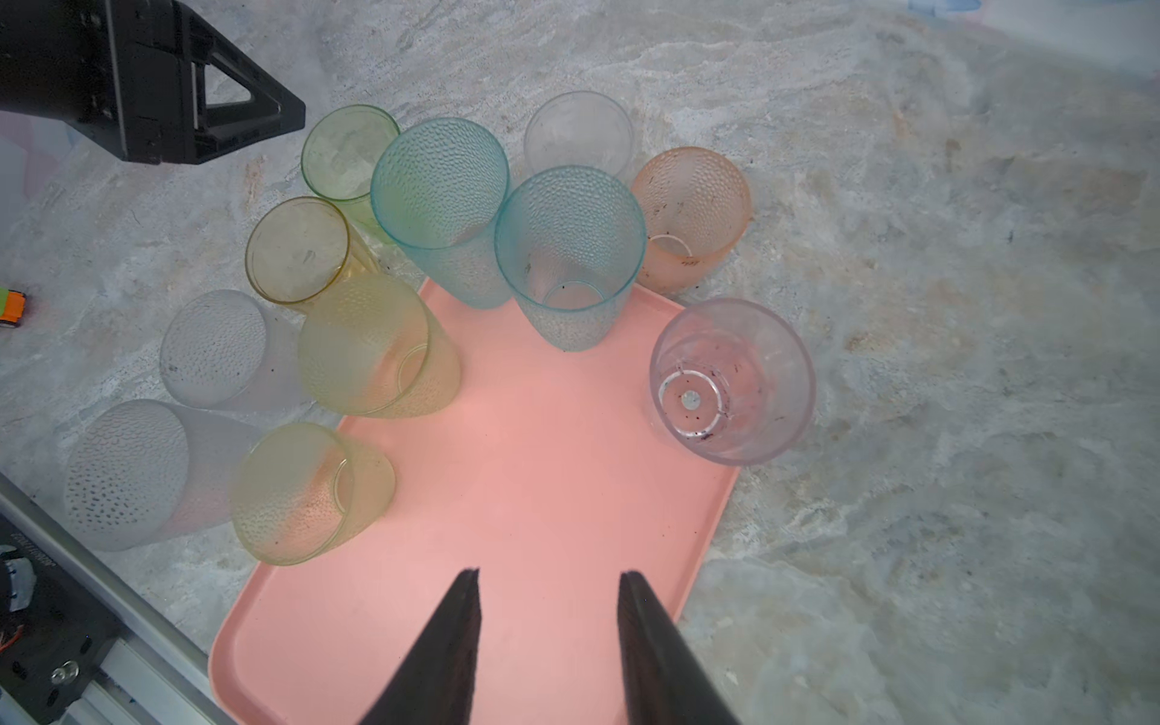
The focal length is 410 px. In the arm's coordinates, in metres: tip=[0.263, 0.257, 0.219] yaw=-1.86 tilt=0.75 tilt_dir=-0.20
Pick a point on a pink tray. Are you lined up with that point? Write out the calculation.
Pink tray: at (545, 492)
Going straight down, the gripper lands at: (570, 519)
Offset right in the picture ~ -0.018 m
Offset up in the picture ~ 0.018 m
Picture right, in the arm's axes = (cos(yaw), sin(yaw)) = (cos(-1.86), sin(-1.86)) = (-0.285, -0.958)
Picture up, in the arm's axes = (-sin(yaw), cos(yaw)) = (0.958, -0.285)
Move = offset right * picture right + offset up * picture up = -0.018 * (-0.285, -0.958) + 0.018 * (0.958, -0.285) = (0.022, 0.012) m
New position = tip + move = (0.263, 0.257) + (0.022, 0.012) = (0.285, 0.269) m
Length of the move = sqrt(0.022**2 + 0.012**2) = 0.025 m
Lined up (within 0.02 m)? 0.025 >= 0.02, so no
